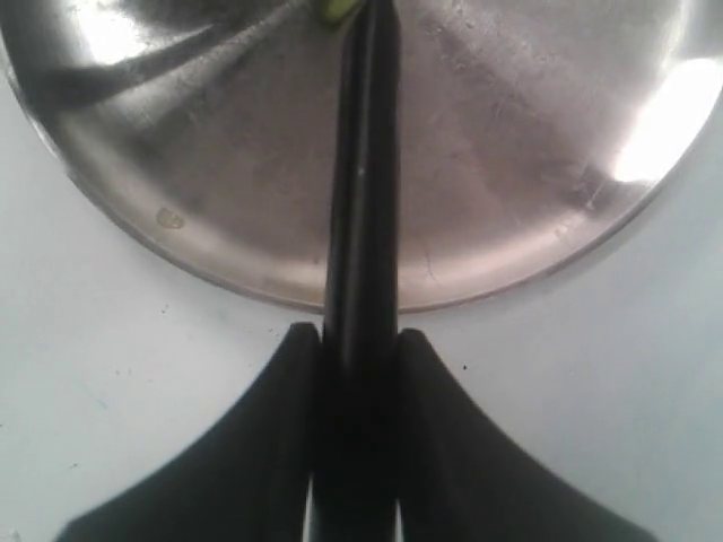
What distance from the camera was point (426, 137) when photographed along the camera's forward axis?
0.195 meters

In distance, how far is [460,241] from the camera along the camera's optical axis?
0.635 feet

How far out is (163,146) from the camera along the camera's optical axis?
0.631ft

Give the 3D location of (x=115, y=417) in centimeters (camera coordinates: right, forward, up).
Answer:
(-8.7, 20.0, -6.0)

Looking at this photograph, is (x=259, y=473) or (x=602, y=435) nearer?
(x=259, y=473)

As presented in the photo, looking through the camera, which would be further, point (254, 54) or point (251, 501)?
point (254, 54)

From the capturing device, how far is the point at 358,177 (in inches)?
4.63

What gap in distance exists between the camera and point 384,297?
112mm

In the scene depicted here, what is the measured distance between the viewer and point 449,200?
194 millimetres

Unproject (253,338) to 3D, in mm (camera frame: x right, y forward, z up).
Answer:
(-38, 199, -32)

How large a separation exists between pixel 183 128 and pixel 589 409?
0.171 metres

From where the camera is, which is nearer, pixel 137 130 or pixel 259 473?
pixel 259 473

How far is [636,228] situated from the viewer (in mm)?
198

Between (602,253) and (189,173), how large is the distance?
147 mm

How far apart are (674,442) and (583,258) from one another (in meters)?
0.071

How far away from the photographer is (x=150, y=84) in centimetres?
19.1

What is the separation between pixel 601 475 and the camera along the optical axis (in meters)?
0.196

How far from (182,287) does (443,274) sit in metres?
0.093

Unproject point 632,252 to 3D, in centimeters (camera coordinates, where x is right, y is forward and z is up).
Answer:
(9.6, 19.8, -0.1)

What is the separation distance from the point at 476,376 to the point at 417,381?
0.110 metres

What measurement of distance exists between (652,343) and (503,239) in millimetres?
64
